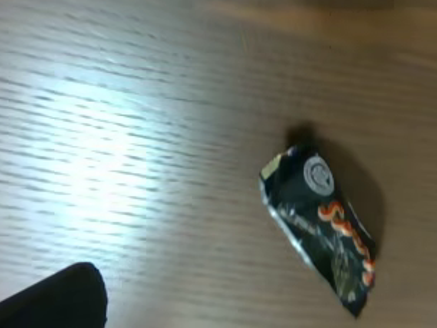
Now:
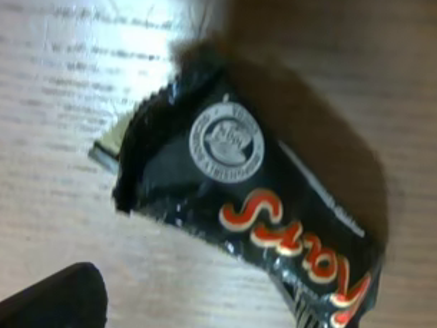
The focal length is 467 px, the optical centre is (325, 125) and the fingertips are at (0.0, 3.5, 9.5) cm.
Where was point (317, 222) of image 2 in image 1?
[354, 224]
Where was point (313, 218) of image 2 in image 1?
[352, 222]
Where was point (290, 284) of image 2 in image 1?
[340, 254]
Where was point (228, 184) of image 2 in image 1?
[322, 196]
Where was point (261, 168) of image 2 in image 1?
[334, 190]
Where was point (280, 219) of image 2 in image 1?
[343, 216]
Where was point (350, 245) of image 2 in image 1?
[367, 241]
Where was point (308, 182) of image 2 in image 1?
[347, 204]
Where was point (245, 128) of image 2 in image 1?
[326, 169]
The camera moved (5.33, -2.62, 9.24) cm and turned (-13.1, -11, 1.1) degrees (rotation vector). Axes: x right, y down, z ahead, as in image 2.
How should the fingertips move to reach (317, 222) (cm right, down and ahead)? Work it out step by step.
Match in image 1: (354, 224)
Lens distortion: small
Without the rotation = (354, 224) rotated by (13.1, 11, -1.1) degrees = (446, 115)
Parallax in x = 446 - 317 = 129 px
Pixels from centre = 446 - 325 = 121 px
Depth = (focal length × move right - pixels from centre × move ahead) / parallax = (467 × 5.33 - 121 × 9.24) / 129 = (2489.11 - 1118.04) / 129 = 1371.07 / 129 = 10.6 cm
Right of the camera = (x - centre x) × depth / focal length = (317 - 325) × 10.6 / 467 = -0.2 cm
Down from the camera = (y - centre y) × depth / focal length = (222 - 125) × 10.6 / 467 = 2.2 cm
Offset = (right, down, depth) - fingertips = (-0.2, 2.2, 10.6) - (0.0, 3.5, 9.5) = (-0.2, -1.3, 1.1) cm
Is that point where the fingertips would close? no
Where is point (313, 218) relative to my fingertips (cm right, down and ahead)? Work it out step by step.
Match in image 1: (352, 222)
Lens distortion: small
Without the rotation = (352, 222) rotated by (13.1, 11, -1.1) degrees = (444, 113)
Parallax in x = 444 - 313 = 131 px
Pixels from centre = 444 - 325 = 119 px
Depth = (focal length × move right - pixels from centre × move ahead) / parallax = (467 × 5.33 - 119 × 9.24) / 131 = (2489.11 - 1099.56) / 131 = 1389.55 / 131 = 10.6 cm
Right of the camera = (x - centre x) × depth / focal length = (313 - 325) × 10.6 / 467 = -0.3 cm
Down from the camera = (y - centre y) × depth / focal length = (218 - 125) × 10.6 / 467 = 2.1 cm
Offset = (right, down, depth) - fingertips = (-0.3, 2.1, 10.6) - (0.0, 3.5, 9.5) = (-0.3, -1.4, 1.1) cm
Is that point where the fingertips would close? no
